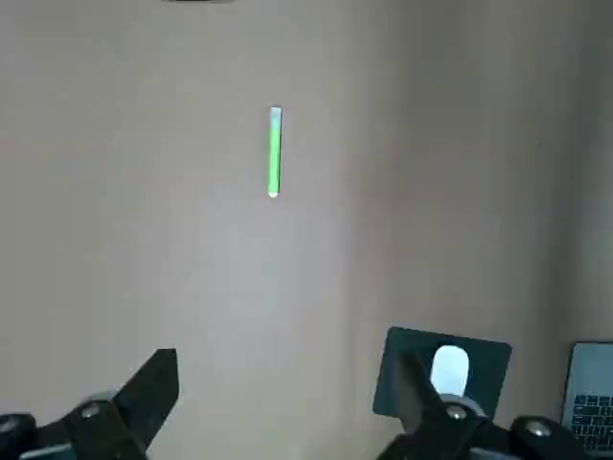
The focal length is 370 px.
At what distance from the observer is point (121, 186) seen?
0.591m

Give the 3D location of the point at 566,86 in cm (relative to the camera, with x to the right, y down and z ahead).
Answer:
(38.1, -21.9, 54.2)

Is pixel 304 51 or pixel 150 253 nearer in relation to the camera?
pixel 304 51

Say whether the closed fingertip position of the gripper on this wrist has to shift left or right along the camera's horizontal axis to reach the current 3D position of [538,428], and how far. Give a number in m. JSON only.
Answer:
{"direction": "right", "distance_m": 0.063}

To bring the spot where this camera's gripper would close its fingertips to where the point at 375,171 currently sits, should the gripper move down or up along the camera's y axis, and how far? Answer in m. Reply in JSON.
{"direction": "up", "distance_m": 0.150}

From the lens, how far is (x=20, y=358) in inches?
25.49

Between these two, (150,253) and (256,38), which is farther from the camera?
(150,253)

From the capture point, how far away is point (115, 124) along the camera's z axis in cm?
57.5

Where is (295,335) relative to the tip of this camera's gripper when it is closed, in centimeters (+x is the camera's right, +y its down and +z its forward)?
(-1.3, 11.8, 46.7)

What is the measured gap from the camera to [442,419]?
9.3cm

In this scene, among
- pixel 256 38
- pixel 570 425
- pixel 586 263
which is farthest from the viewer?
pixel 570 425

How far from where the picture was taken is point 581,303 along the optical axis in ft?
1.954

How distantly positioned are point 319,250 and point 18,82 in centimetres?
53.3

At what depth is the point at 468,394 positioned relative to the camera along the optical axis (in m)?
0.626

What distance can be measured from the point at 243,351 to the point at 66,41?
55.7 cm

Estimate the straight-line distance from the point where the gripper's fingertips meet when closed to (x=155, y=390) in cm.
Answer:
5.5

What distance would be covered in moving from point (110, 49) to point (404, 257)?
553 millimetres

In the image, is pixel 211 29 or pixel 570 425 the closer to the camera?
pixel 211 29

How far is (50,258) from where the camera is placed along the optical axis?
2.017 ft

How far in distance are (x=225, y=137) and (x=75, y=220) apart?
0.935 ft

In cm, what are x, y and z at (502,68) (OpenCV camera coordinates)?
(28.6, -24.5, 54.2)

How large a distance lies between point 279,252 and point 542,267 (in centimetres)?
42.2

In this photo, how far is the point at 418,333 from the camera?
2.007 feet

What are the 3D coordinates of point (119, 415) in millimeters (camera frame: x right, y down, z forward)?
(-52, 49, 100)

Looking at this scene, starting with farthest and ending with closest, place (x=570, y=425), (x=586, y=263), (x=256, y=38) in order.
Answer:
(x=570, y=425), (x=586, y=263), (x=256, y=38)

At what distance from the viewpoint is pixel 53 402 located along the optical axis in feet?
2.165

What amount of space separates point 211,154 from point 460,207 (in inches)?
15.60
